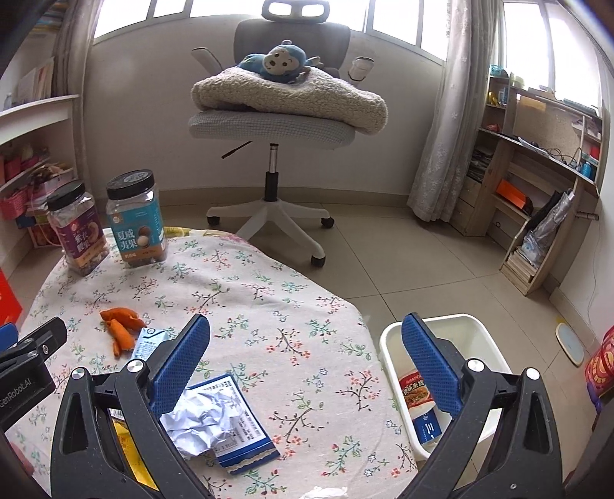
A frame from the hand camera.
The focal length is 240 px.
Q1. What's the depth of the point at 355,175 in this frame? Answer in millimetres. Tell me briefly.
A1. That's 1346 millimetres.

Q2. At which pixel can you see a food packet, and how far away, in millimetres?
A2. 416,392, 376 millimetres

Q3. Now find how far the point at 498,195 is from the blue-and-white packet located at 250,426. Answer in millimetres. Tell me briefly.
A3. My estimate is 1713 millimetres.

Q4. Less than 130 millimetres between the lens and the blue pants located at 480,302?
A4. I'd need a view that shows the blue pants, and this one doesn't.

Q5. I'd like the distance from the camera to the crumpled paper. Answer in millimetres. Tell me briefly.
A5. Roughly 157 millimetres from the viewpoint.

